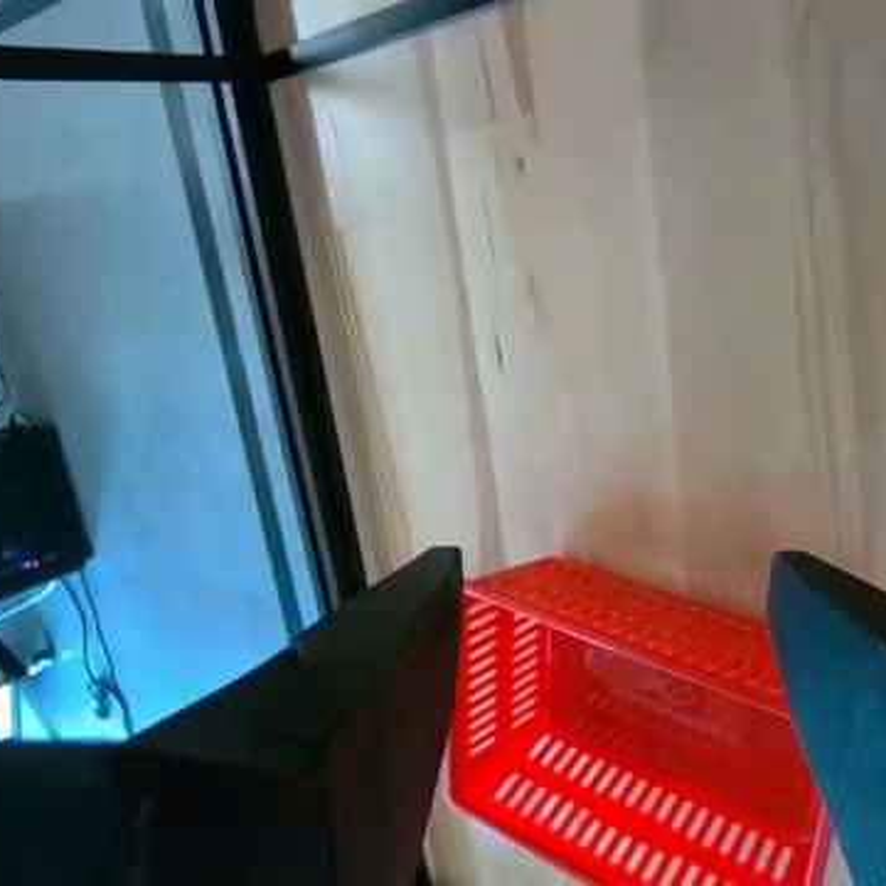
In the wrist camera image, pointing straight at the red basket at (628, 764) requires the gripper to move down.
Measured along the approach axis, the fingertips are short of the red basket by 18 cm.
